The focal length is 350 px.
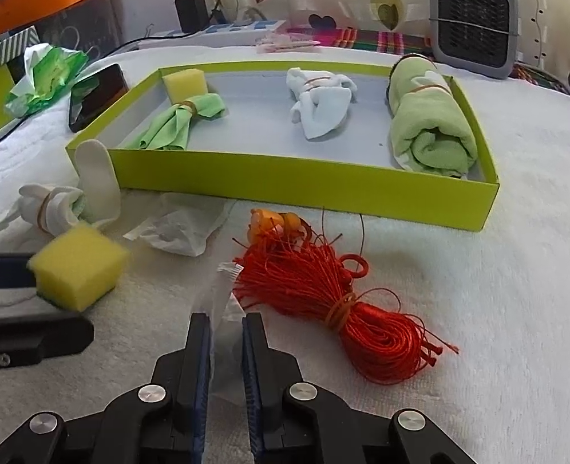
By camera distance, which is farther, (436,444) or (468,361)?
(468,361)

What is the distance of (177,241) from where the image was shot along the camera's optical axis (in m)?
0.174

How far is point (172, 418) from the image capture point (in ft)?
0.231

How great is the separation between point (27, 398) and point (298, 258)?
14.6cm

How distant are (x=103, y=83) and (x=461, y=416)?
0.463 meters

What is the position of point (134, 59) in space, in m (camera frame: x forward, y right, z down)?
(0.449, -0.217, -0.264)

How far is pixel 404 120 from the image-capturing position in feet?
0.634

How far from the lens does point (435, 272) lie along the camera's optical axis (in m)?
0.164

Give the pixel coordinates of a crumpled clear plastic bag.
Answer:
(224, 304)

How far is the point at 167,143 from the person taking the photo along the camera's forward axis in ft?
0.757

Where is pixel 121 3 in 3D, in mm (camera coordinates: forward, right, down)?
(579, -327, -500)

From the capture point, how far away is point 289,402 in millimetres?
76

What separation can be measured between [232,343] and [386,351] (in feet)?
0.183

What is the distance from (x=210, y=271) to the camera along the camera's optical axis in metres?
0.173

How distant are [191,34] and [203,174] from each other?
16.68 inches

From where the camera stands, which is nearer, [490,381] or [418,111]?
[490,381]

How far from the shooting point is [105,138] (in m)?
0.249

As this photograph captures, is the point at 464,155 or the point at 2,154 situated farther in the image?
the point at 2,154
